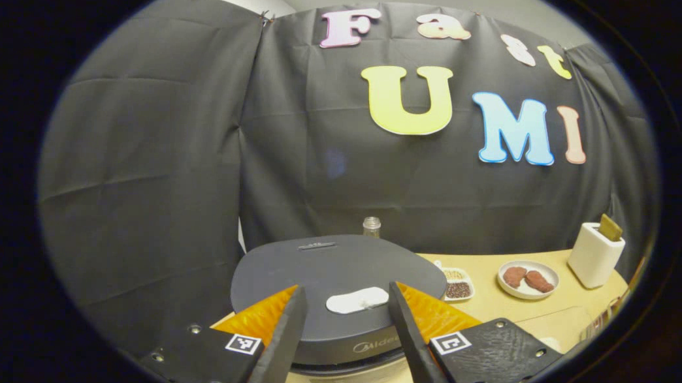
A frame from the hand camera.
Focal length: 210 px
Which is the far one, the surface at column 173, row 184 or the surface at column 473, row 245?
A. the surface at column 173, row 184 B. the surface at column 473, row 245
B
Next, the distance between the surface at column 438, row 71 and the surface at column 306, row 104.
A. 10.6 in B. 21.5 in
B
What is the distance between the camera and the surface at column 492, row 297?
A. 13.7 in B. 8.5 in
A
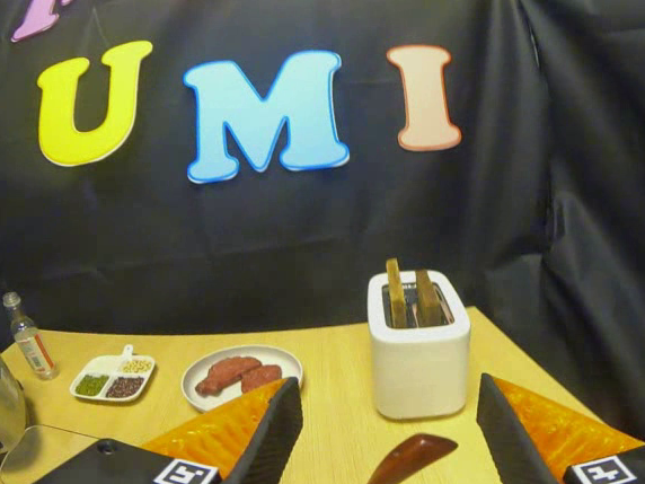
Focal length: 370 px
Which is the far one, the surface at column 528, row 473 or the surface at column 526, row 278?
A. the surface at column 526, row 278 B. the surface at column 528, row 473
A
Next, the distance between the surface at column 219, row 217 and the surface at column 420, row 73.
A. 15.0 in B. 72.0 in C. 42.7 in D. 25.3 in
D
What is the distance between the camera and the surface at column 219, row 217?
A. 32.4 in B. 66.5 in C. 46.5 in D. 22.6 in
A
